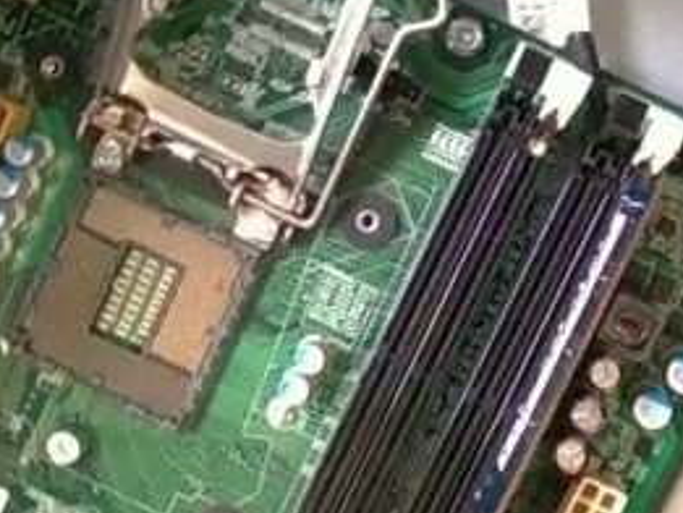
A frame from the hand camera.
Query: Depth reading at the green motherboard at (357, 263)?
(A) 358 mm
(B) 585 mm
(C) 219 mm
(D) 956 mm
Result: C
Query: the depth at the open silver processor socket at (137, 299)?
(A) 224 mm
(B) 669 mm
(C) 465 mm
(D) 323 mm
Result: A
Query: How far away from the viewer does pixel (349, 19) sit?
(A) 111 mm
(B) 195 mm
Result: B
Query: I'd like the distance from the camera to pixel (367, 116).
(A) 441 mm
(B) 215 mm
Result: B
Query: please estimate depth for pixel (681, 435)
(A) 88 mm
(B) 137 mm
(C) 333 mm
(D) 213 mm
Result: D
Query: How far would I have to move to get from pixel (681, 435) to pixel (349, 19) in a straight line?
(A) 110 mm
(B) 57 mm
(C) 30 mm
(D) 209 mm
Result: A
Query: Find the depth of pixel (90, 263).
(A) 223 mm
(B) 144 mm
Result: A
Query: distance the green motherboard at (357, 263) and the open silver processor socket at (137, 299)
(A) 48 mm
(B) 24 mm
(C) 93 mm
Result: A
